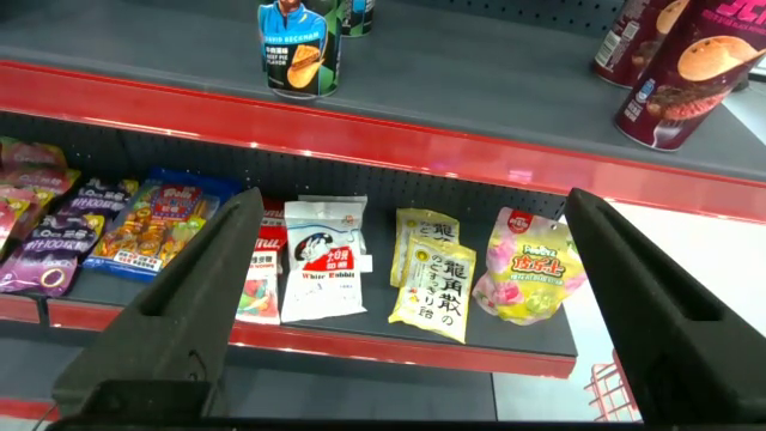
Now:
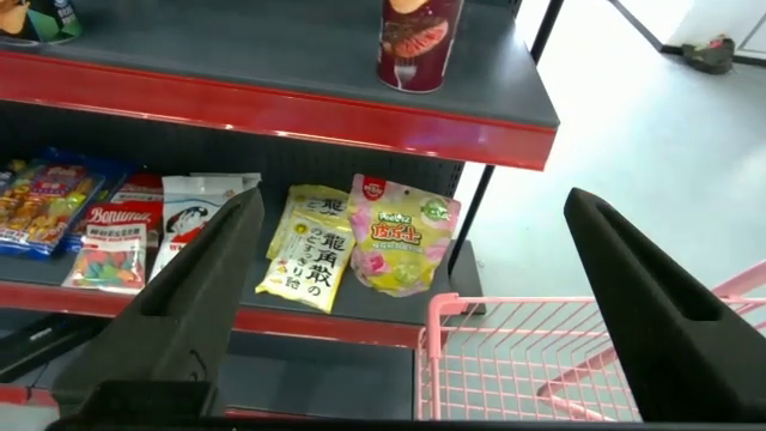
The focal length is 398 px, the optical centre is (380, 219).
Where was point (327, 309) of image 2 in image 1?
[461, 339]
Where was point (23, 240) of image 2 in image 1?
[157, 266]
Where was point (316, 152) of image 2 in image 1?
[429, 178]
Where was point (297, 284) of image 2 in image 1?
[430, 313]
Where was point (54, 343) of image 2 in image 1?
hidden
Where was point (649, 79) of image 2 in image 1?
hidden
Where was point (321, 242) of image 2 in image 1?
[443, 269]
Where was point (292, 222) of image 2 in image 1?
[412, 248]
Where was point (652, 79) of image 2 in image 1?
hidden
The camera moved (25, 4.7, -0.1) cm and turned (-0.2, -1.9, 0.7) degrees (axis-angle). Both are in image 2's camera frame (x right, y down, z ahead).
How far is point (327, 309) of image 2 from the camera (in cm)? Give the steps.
Same point in image 1: (461, 339)
Lens distortion: small
With the camera's turn undone = (461, 339) rotated by (0.2, 1.9, -0.7) degrees = (476, 337)
Shift in x = 476 - 327 = 149 px
Pixels from centre = 476 - 380 = 96 px
Depth = (focal length * move right - pixels from centre * move ahead) / shift = (398 * 25 - 96 * (-0.1)) / 149 = (9950 - (-9.6)) / 149 = 9959.6 / 149 = 66.8 cm
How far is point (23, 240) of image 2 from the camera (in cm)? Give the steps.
Same point in image 1: (157, 266)
Lens distortion: small
With the camera's turn undone = (157, 266) rotated by (0.2, 1.9, -0.7) degrees = (175, 266)
Shift in x = 175 - 23 = 152 px
Pixels from centre = 175 - 380 = -205 px
Depth = (focal length * move right - pixels from centre * move ahead) / shift = (398 * 25 - (-205) * (-0.1)) / 152 = (9950 - 20.5) / 152 = 9929.5 / 152 = 65.3 cm
